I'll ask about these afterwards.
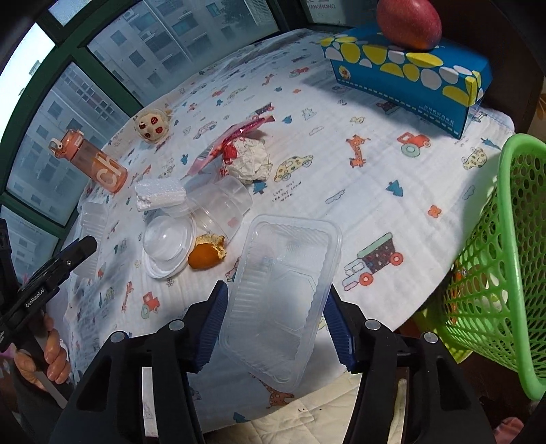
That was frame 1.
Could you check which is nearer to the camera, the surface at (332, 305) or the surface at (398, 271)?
surface at (332, 305)

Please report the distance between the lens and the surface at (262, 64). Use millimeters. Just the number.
404

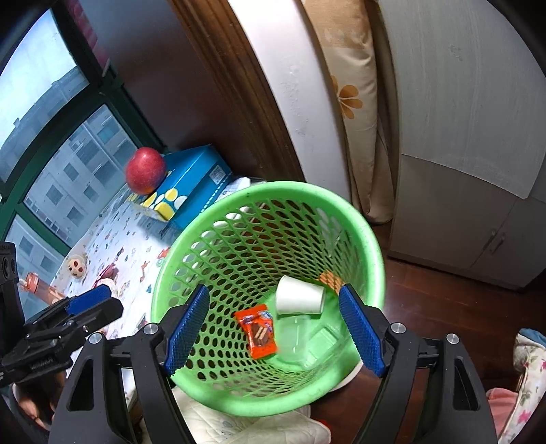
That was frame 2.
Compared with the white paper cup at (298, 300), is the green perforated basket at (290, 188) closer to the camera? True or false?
True.

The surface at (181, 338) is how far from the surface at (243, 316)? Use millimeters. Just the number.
312

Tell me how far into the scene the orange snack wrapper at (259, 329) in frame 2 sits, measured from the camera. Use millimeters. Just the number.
363

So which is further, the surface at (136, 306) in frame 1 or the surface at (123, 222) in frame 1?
surface at (123, 222) in frame 1

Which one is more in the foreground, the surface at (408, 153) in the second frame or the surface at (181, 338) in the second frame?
surface at (181, 338) in the second frame

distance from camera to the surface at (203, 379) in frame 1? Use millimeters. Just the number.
165

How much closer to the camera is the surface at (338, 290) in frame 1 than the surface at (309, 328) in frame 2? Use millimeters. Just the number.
212

